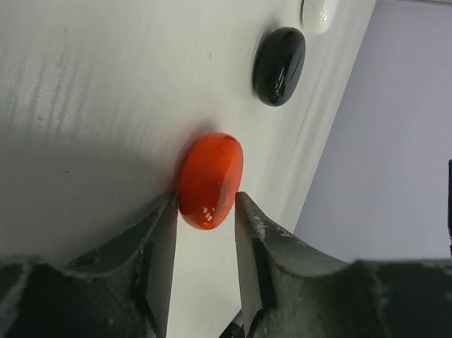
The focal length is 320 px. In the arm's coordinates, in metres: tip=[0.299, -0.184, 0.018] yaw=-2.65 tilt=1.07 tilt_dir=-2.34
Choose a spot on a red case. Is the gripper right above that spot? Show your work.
Red case: pixel (211, 180)
Going straight down, the gripper lands at: (204, 197)
Gap right in the picture ≈ 0.001 m
Gap up in the picture ≈ 0.011 m
Picture right, in the arm's axes = (cos(yaw), sin(yaw)) = (cos(-2.65), sin(-2.65)) = (-0.882, -0.472)
Picture up, in the arm's axes = (-sin(yaw), cos(yaw)) = (0.472, -0.882)
Move = gap right × picture right + gap up × picture up = 0.001 × (-0.882, -0.472) + 0.011 × (0.472, -0.882) = (0.004, -0.010) m
New position = tip + move = (0.299, -0.184) + (0.004, -0.010) = (0.303, -0.194) m
Length of the move = √(0.004² + (-0.010)²) = 0.011 m
Lined up (within 0.02 m)? 0.011 < 0.02, so yes
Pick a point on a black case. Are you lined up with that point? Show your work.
Black case: pixel (279, 66)
Going straight down, the gripper lands at: (204, 197)
Gap right in the picture ≈ 0.080 m
Gap up in the picture ≈ 0.039 m
Picture right, in the arm's axes = (cos(yaw), sin(yaw)) = (cos(-2.65), sin(-2.65)) = (-0.882, -0.472)
Picture up, in the arm's axes = (-sin(yaw), cos(yaw)) = (0.472, -0.882)
Move = gap right × picture right + gap up × picture up = 0.080 × (-0.882, -0.472) + 0.039 × (0.472, -0.882) = (-0.052, -0.072) m
New position = tip + move = (0.299, -0.184) + (-0.052, -0.072) = (0.247, -0.256) m
Length of the move = √((-0.052)² + (-0.072)²) = 0.089 m
Lined up (within 0.02 m)? 0.089 ≥ 0.02, so no
